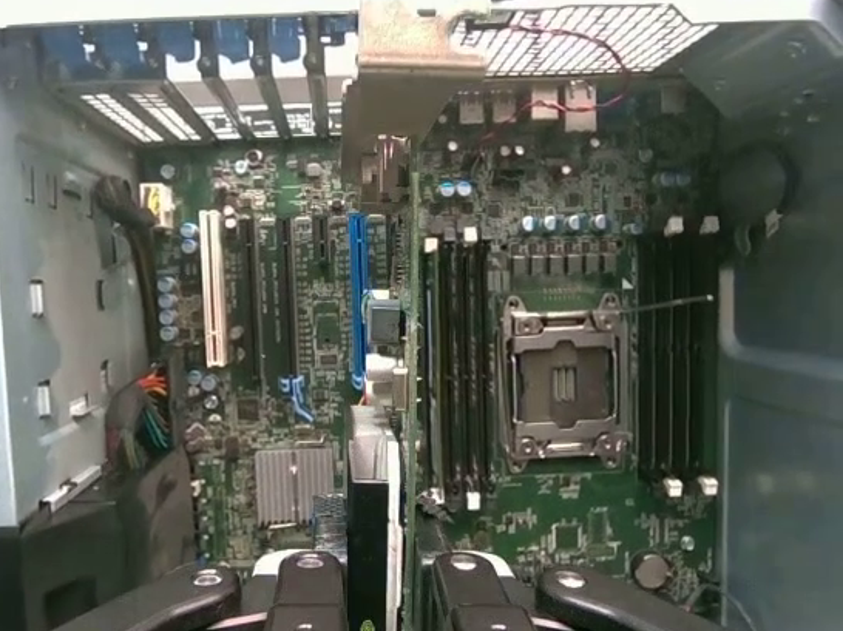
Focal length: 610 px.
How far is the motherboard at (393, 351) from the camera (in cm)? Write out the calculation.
Real size ≈ 31.3 cm
Edges: (165, 358), (714, 342)
Size in the image = sqrt((714 - 165)^2 + (358 - 342)^2) = 549 px
Depth = focal length * real size / size in the image = 610 * 31.3 / 549 = 34.8 cm
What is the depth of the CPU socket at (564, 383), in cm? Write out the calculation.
Real size ≈ 8.4 cm
Edges: (562, 312), (567, 457)
Size in the image = sqrt((567 - 562)^2 + (457 - 312)^2) = 145 px
Depth = focal length * real size / size in the image = 610 * 8.4 / 145 = 35.3 cm
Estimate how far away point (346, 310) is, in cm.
34.8
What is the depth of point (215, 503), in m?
0.353
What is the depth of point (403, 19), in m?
0.111
